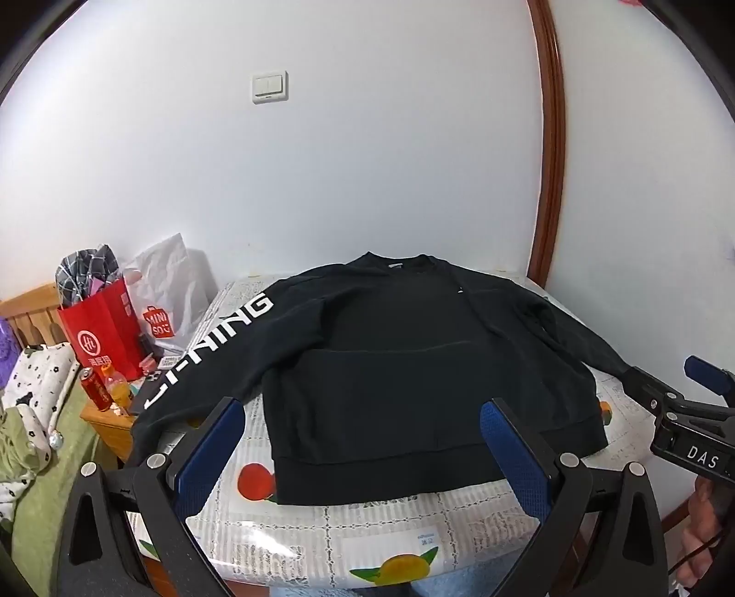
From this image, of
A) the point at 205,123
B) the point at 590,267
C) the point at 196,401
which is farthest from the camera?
the point at 590,267

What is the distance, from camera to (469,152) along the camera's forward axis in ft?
2.034

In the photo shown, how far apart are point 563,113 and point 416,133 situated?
48.9cm

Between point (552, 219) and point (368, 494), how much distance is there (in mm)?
858

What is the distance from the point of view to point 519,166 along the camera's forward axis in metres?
0.642

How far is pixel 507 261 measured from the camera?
79.6 centimetres

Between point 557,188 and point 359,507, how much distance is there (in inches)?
35.58

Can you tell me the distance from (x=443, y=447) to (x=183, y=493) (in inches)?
12.33

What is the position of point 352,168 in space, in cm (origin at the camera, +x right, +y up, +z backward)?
(-2.6, 36.5, -62.5)

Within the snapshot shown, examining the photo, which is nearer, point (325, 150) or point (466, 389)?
point (466, 389)

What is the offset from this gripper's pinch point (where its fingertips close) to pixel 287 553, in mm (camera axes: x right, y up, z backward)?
(-73, -193, -66)

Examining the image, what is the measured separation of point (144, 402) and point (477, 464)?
0.641 meters

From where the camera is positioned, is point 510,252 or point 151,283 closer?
point 151,283

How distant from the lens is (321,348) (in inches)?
18.52

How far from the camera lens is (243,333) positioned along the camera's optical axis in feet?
1.676

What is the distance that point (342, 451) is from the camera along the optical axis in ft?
1.022

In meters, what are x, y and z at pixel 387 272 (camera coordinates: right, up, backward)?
(0.064, 0.118, -0.725)

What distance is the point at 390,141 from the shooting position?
59.7 centimetres

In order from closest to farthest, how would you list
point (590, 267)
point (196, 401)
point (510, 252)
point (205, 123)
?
point (196, 401) < point (205, 123) < point (590, 267) < point (510, 252)

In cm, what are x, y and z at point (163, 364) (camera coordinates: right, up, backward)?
(-53.9, -12.7, -62.0)

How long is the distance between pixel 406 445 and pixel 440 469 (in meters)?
0.051

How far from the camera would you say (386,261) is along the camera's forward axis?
0.760 meters

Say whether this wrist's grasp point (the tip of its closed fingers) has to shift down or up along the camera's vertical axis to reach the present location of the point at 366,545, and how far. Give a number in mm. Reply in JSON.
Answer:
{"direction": "down", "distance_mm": 186}

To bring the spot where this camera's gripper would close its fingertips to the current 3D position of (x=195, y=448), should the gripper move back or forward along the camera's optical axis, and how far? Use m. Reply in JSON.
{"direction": "back", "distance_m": 0.060}

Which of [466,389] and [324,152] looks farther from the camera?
[324,152]

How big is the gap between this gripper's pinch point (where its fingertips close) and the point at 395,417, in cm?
24.5

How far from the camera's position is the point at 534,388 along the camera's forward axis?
38.0cm
